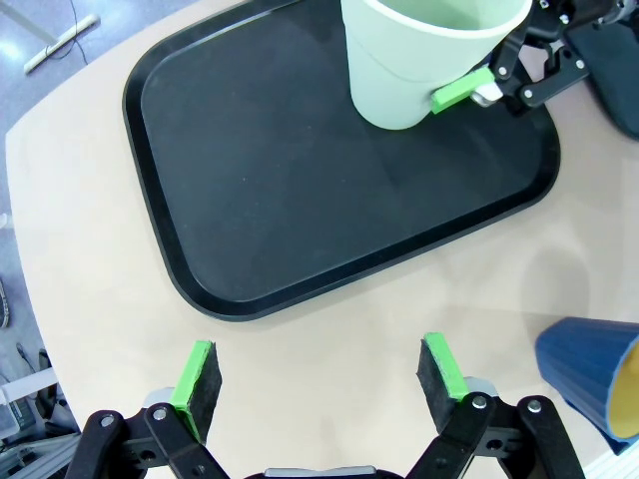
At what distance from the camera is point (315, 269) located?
10.84 inches

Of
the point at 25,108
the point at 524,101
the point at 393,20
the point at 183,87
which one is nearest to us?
the point at 393,20

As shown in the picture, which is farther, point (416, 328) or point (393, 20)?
point (416, 328)

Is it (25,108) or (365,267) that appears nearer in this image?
(365,267)

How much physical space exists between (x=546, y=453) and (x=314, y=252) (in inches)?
8.69

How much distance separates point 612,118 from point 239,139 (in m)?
0.368

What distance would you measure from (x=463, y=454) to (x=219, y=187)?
25.7cm

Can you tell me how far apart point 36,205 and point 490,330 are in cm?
45.4

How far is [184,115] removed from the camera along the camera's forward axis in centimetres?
28.6

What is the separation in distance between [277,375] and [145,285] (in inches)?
5.34

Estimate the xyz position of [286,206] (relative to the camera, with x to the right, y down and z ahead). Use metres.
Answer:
(-0.025, -0.031, 0.278)

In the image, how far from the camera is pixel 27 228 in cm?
29.8

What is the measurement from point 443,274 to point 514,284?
0.212 feet

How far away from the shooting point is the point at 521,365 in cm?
26.6

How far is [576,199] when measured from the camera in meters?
0.267

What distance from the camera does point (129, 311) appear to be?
28.7cm

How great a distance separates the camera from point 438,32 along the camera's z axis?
0.111 m

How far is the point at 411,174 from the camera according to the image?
27.3 cm

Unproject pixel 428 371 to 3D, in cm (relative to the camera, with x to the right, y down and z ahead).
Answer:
(4.0, 4.6, 12.4)

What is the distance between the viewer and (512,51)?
0.524 feet

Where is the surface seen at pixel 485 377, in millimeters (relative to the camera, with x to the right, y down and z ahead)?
(140, 110, 268)

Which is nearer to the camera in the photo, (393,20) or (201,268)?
(393,20)

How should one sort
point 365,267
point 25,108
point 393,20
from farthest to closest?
1. point 25,108
2. point 365,267
3. point 393,20
